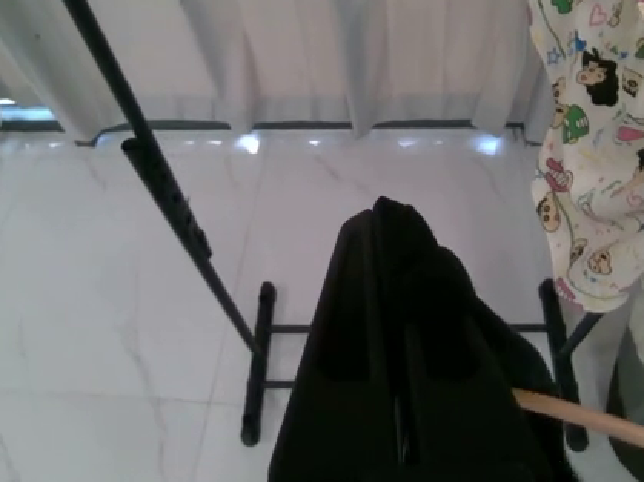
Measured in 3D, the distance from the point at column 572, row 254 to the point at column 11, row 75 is 6 feet.
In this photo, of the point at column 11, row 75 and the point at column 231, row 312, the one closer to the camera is the point at column 231, row 312.
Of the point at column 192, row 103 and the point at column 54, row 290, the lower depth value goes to the point at column 54, row 290.
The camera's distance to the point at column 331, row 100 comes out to 5 feet.
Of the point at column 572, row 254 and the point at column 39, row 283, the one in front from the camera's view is the point at column 572, row 254.
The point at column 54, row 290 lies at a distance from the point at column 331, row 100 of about 3 feet.
